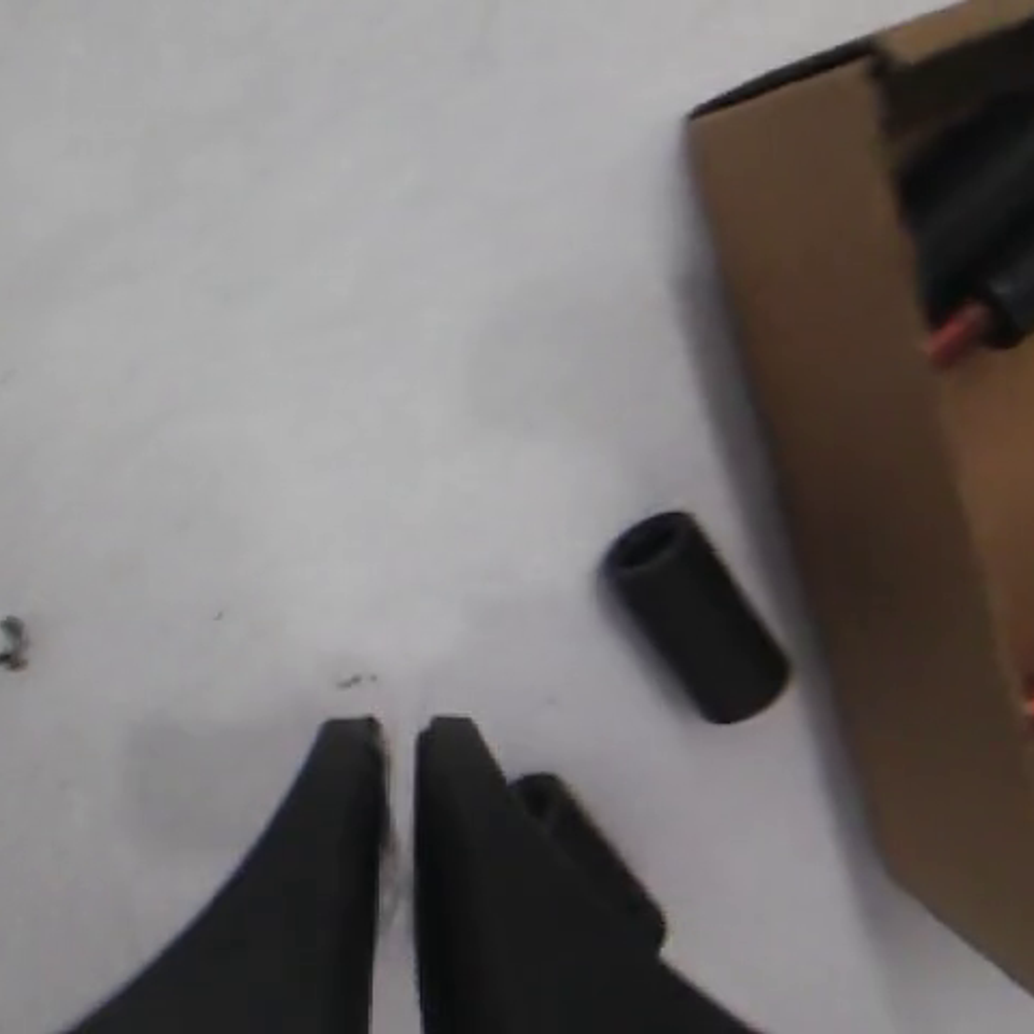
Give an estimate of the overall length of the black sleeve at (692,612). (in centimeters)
3.9 centimeters
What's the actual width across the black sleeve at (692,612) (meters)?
0.019 meters
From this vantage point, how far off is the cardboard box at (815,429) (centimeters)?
17.5 centimeters
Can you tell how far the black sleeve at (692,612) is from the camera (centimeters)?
17.8 centimeters
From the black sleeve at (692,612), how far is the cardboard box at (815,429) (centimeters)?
3.6 centimeters
